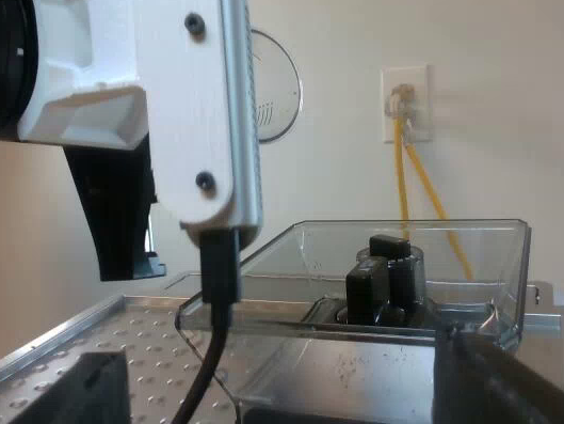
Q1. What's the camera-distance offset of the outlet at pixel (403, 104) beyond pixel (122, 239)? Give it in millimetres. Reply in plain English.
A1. Seen from the camera, the outlet at pixel (403, 104) lies further off than pixel (122, 239) by about 793 mm.

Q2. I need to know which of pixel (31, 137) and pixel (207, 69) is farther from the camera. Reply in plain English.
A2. Of pixel (31, 137) and pixel (207, 69), the more distant from the viewpoint is pixel (31, 137).

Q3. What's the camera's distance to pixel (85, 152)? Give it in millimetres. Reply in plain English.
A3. Relative to the camera, pixel (85, 152) sits at a depth of 254 mm.

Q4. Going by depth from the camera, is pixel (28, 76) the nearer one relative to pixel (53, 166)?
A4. Yes

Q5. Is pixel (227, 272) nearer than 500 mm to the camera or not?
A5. Yes

